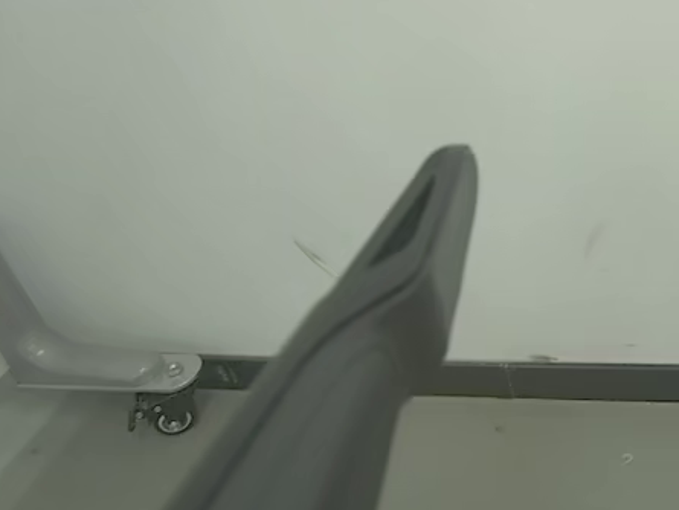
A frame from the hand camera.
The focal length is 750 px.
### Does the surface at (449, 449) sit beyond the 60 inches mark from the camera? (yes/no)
No

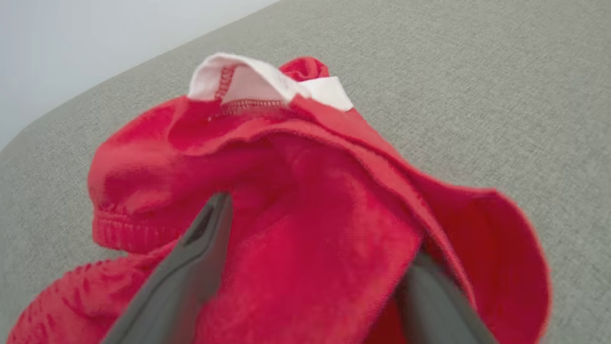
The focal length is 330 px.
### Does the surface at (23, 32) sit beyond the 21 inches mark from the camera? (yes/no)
No

